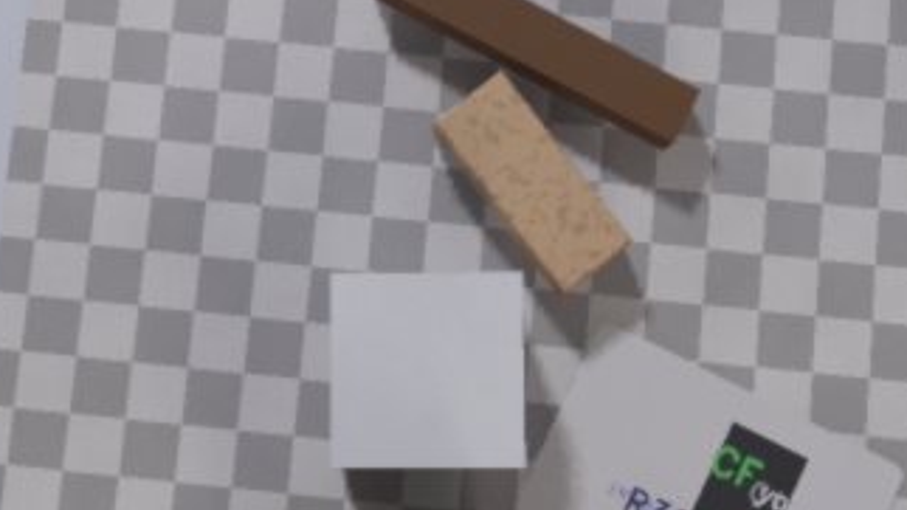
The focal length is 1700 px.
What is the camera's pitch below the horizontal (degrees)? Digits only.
86
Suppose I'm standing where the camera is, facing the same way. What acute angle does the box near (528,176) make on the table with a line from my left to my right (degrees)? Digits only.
53
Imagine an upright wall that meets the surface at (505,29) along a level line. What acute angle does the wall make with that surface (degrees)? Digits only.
89
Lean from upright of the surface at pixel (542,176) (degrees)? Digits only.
90
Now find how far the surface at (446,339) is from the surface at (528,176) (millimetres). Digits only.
53
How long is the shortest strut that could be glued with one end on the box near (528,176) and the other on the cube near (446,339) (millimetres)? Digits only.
8
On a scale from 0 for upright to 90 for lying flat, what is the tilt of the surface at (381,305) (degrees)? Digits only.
90
